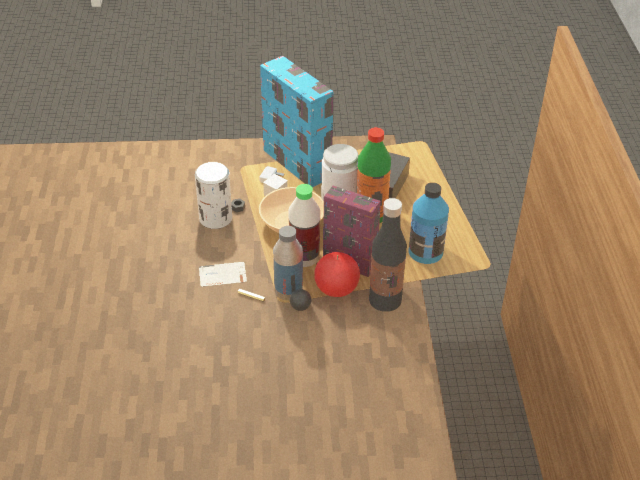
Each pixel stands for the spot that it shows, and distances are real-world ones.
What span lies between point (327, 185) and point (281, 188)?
0.333 ft

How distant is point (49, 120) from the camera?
3203 millimetres

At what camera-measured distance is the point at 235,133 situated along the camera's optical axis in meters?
3.158

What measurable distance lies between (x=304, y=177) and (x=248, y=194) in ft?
0.399

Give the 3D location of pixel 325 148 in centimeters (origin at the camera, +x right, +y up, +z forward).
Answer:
(1.1, 18.6, 195.3)

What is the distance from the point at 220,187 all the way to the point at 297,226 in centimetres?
18.1

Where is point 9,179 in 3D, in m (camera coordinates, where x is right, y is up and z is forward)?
(-0.650, 0.127, 2.008)

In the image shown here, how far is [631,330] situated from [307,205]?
0.600 metres

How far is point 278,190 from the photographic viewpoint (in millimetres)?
1926

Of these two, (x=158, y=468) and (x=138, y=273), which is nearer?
(x=158, y=468)

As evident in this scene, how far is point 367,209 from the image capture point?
1.699 m

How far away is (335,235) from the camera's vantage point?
5.820ft

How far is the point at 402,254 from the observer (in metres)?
1.655

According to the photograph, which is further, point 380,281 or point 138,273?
point 138,273

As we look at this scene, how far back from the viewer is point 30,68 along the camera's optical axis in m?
3.434

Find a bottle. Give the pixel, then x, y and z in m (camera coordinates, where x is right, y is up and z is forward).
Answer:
(287, 263), at (-0.057, -0.041, 1.694)

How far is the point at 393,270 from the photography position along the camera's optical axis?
167.0cm

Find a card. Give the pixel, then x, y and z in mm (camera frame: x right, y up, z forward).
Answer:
(222,274), at (-183, -65, 1805)
